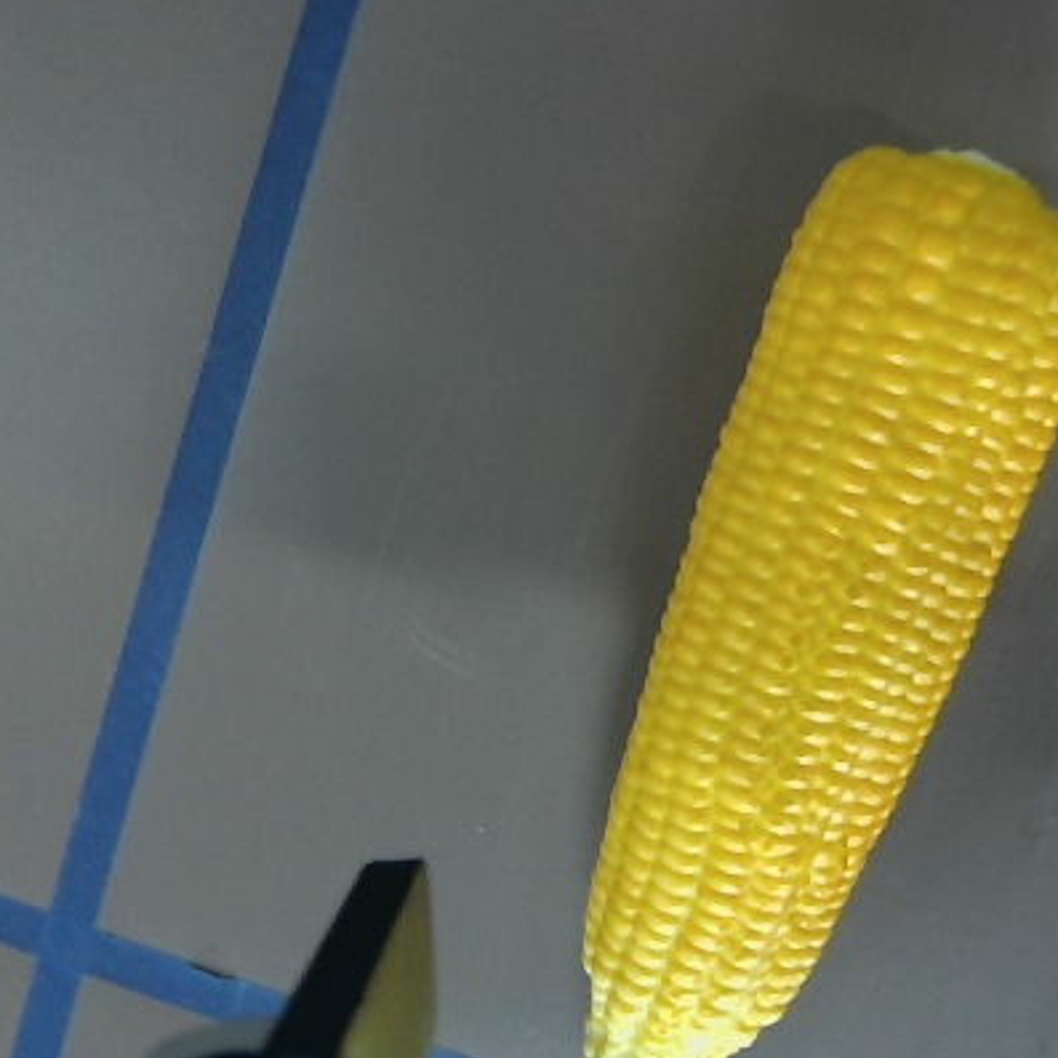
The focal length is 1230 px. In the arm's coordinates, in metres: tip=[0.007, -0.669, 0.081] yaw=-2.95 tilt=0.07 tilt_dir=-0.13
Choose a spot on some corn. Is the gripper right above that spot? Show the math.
Corn: pixel (891, 425)
Spot straight below the gripper: (794, 791)
Gap right in the picture ≈ 0.015 m
Gap up in the picture ≈ 0.058 m
Picture right, in the arm's axes = (cos(yaw), sin(yaw)) = (cos(-2.95), sin(-2.95)) = (-0.982, -0.190)
Picture up, in the arm's axes = (-sin(yaw), cos(yaw)) = (0.190, -0.982)
Move = gap right · picture right + gap up · picture up = 0.015 · (-0.982, -0.190) + 0.058 · (0.190, -0.982) = (-0.004, -0.060) m
Goal = tip + move = (0.007, -0.669) + (-0.004, -0.060) = (0.003, -0.729) m
Length of the move = √((-0.004)² + (-0.060)²) = 0.060 m
Lined up (within 0.02 m)? 0.060 ≥ 0.02, so no
